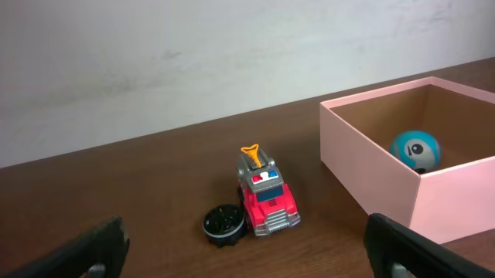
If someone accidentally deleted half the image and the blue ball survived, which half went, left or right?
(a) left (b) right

a

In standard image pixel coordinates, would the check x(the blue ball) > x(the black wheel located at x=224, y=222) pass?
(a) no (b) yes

b

